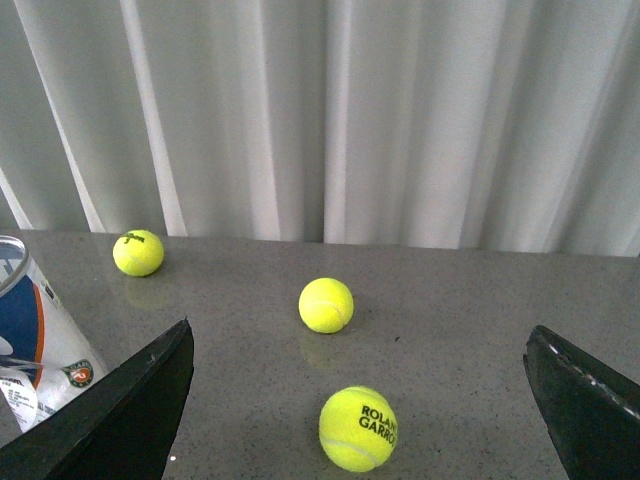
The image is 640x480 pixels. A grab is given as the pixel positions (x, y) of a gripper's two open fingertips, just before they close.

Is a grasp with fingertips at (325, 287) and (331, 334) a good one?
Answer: Yes

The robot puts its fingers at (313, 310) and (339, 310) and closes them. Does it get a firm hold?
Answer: No

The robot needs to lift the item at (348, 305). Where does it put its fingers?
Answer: [[291, 310], [360, 309]]

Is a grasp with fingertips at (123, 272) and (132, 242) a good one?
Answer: Yes

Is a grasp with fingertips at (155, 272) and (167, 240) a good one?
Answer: No

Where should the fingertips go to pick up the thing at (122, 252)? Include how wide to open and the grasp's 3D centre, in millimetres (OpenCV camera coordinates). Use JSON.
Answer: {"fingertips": [[106, 258], [168, 252]], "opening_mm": 87, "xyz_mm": [-268, 15, 583]}

